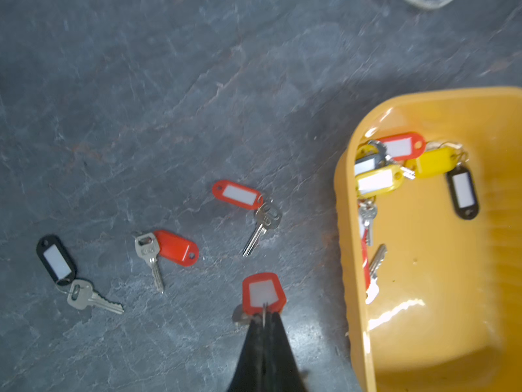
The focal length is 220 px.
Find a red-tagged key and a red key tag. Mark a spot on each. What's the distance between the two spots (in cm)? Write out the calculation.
Red-tagged key: pixel (228, 191), depth ≈ 20.4 cm
Red key tag: pixel (178, 249), depth ≈ 20.6 cm
Offset in the image plane ≈ 7.0 cm
Depth offset = 20.6 - 20.4 = 0.2 cm
Total distance = sqrt(offset in the image plane^2 + depth offset^2) = sqrt(7.0^2 + 0.2^2) = 7.0 cm
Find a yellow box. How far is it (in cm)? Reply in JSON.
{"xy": [469, 321], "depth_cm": 20.5}
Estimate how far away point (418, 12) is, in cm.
22.4
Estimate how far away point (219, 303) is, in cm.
20.6
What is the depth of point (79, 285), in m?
0.205
